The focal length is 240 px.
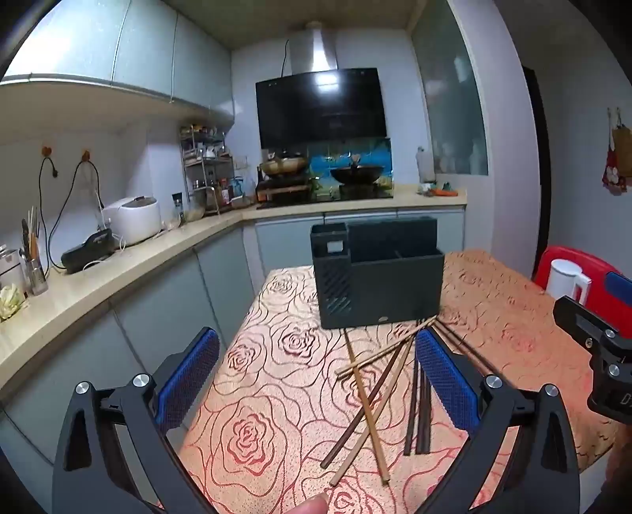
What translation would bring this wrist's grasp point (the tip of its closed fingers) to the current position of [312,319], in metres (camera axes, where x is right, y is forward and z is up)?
(-0.006, 0.302, -0.067)

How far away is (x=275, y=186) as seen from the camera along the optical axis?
4.311ft

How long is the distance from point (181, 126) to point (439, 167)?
1.674 m

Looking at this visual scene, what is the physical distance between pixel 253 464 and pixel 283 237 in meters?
1.130

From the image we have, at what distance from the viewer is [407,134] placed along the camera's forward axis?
1457mm

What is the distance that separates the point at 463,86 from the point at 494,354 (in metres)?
1.207

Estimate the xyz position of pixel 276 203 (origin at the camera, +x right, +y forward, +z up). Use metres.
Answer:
(-0.225, 1.375, 0.342)

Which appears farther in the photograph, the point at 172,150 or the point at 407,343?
the point at 172,150

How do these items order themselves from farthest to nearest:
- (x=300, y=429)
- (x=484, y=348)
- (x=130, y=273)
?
1. (x=130, y=273)
2. (x=484, y=348)
3. (x=300, y=429)

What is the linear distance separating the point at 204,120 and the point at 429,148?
61.21 inches

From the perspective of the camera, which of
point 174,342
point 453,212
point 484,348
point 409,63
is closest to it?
point 484,348

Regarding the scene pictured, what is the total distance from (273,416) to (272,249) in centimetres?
109.0

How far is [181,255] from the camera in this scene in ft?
2.447

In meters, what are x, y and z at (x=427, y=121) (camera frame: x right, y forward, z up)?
(0.798, 1.392, 1.003)

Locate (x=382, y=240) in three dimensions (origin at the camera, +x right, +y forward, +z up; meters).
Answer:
(0.108, 0.383, 0.035)

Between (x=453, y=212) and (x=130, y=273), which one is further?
(x=453, y=212)

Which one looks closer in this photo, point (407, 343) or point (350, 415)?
point (350, 415)

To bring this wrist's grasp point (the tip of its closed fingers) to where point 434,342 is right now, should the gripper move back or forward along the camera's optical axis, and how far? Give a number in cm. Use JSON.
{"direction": "back", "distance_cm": 3.6}

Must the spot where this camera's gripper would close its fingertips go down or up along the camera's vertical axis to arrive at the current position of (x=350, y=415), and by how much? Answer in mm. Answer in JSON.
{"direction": "down", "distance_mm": 135}

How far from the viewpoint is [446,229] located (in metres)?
1.128

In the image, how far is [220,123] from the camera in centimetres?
142.7

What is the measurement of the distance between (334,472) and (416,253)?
343 millimetres

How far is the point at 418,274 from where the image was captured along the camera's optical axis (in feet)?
1.162

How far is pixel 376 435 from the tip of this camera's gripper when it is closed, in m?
0.165

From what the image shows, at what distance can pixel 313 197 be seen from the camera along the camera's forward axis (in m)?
1.382

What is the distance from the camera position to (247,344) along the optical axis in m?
0.377

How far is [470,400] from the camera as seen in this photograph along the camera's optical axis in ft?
0.190
